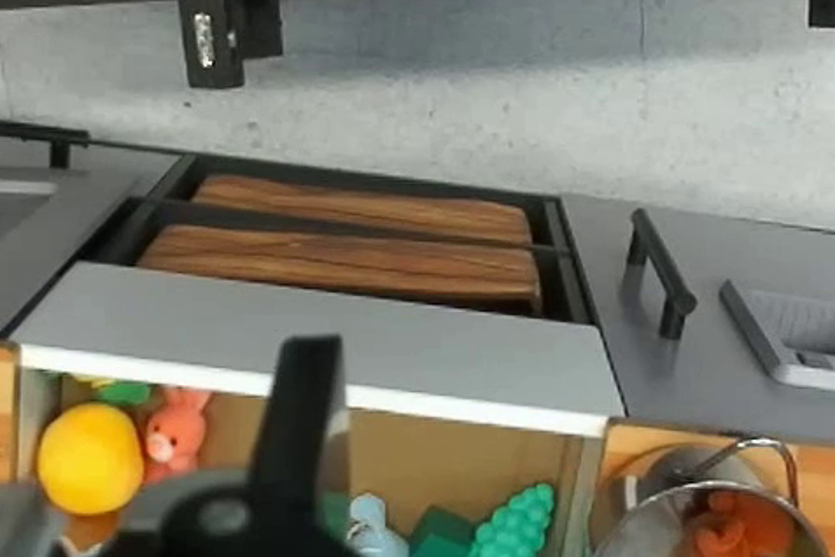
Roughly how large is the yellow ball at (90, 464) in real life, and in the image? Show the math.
True size ≈ 6.3 cm
Edges: (90, 403), (90, 514)
Apparent size = 514 - 403 = 111 px
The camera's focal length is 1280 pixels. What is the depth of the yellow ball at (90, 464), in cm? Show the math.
Depth = focal length × true size / apparent size = 1280 × 6.3 / 111 = 72.6 cm
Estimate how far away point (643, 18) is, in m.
1.17
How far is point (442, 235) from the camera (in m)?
1.02
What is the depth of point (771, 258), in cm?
108.1
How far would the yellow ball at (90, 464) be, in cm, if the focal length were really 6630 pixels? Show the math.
Depth = focal length × true size / apparent size = 6630 × 6.3 / 111 = 376.3 cm
